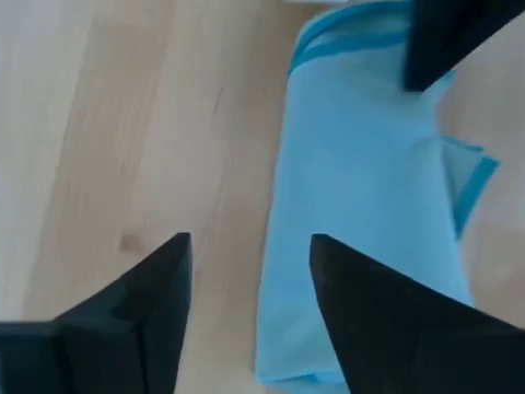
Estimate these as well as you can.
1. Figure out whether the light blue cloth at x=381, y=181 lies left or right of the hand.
Right
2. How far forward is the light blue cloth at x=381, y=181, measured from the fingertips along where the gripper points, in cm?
6.8 cm
